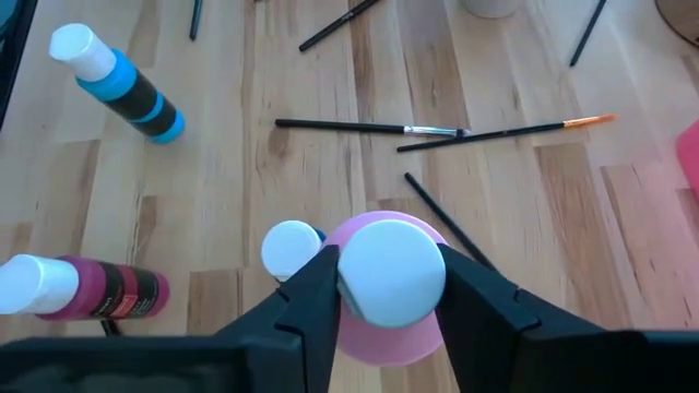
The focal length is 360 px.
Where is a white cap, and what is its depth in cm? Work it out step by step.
Location: (37, 278)
Opposite edges: (39, 257), (39, 312)
Size in the image = 312 - 257 = 55 px
True size ≈ 2.6 cm
Distance from the camera = focal length × true size / size in the image = 360 × 2.6 / 55 = 17.0 cm
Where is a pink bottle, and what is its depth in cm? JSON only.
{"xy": [67, 288], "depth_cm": 17.3}
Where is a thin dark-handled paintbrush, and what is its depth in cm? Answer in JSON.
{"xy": [406, 130], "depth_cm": 28.0}
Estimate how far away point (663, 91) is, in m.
0.279
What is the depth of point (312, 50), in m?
0.315
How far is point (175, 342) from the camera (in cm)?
3.4
